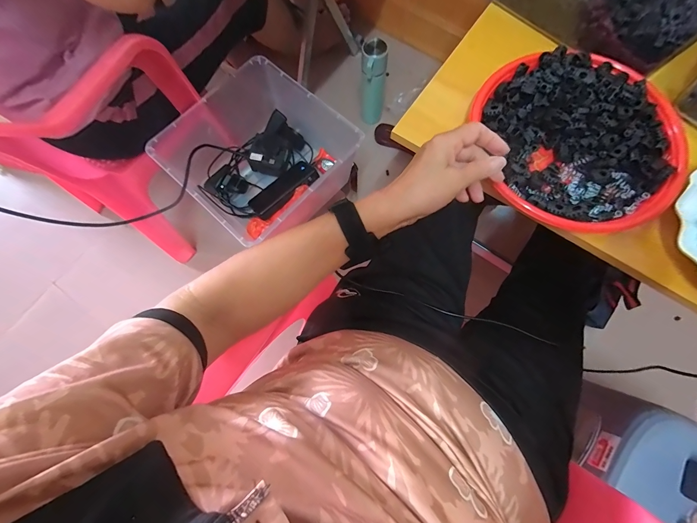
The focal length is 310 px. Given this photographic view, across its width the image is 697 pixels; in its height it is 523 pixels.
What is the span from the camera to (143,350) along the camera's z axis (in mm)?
235

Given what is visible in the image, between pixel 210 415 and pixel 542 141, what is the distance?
0.46 meters

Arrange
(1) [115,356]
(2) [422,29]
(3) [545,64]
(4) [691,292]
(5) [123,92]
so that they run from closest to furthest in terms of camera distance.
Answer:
(1) [115,356]
(4) [691,292]
(3) [545,64]
(5) [123,92]
(2) [422,29]

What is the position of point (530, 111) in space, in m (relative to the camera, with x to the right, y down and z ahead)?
(0.221, -0.181, 0.374)

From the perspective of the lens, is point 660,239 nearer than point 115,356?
No

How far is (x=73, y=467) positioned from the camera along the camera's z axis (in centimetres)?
16.2

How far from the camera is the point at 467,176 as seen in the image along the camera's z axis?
0.30 metres

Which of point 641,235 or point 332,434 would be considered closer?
point 332,434

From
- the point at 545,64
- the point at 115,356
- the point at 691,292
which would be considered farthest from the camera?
the point at 545,64

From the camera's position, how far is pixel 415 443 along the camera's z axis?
252 mm

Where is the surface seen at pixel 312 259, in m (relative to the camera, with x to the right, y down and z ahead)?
(-0.036, -0.002, 0.308)

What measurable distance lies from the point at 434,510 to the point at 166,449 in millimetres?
188

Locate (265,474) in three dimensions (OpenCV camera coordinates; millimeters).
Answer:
(-55, 141, 205)

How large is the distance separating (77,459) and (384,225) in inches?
10.51

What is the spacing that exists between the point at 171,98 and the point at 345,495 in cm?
70.9

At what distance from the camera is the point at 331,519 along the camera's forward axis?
18.6 cm

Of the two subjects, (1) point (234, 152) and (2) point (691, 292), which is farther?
(1) point (234, 152)

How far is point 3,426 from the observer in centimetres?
16.6

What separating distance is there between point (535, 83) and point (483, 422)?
384 millimetres

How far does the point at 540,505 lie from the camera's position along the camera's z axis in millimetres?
278

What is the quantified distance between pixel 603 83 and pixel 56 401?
23.10 inches

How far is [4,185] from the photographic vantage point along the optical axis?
1032 mm

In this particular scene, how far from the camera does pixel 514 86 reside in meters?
0.38
